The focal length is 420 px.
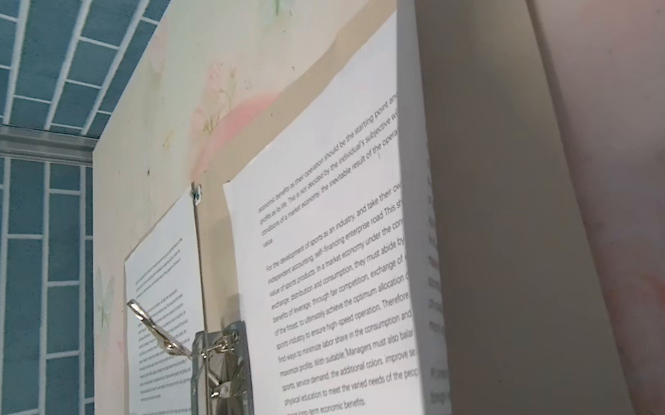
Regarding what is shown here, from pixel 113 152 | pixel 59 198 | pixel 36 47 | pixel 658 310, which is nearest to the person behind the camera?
pixel 658 310

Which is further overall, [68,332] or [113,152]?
[68,332]

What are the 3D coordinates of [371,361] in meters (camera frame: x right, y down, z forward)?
(0.016, 0.055, 0.158)

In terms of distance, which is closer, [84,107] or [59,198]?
[84,107]

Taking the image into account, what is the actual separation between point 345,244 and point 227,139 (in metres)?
0.156

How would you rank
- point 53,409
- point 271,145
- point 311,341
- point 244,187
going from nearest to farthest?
1. point 311,341
2. point 271,145
3. point 244,187
4. point 53,409

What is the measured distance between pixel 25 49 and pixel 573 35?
588mm

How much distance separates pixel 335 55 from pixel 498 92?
96mm

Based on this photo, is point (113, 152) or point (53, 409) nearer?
point (113, 152)

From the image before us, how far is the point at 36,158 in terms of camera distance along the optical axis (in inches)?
27.96

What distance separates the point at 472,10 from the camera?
0.448 feet

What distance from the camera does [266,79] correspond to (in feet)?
0.855

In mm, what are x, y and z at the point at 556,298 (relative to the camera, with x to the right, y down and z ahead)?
(62, 24, 106)

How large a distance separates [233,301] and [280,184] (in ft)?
0.269

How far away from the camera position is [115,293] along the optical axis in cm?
54.4

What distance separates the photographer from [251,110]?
0.274 meters

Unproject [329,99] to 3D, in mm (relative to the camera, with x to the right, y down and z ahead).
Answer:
(1, -47, 200)

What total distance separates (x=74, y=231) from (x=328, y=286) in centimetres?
63.9

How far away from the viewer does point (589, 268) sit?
0.323 ft

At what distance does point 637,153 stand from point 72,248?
0.758 meters

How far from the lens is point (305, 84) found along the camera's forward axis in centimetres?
22.2

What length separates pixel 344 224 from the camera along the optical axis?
0.180 m

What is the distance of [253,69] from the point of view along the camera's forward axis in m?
0.275
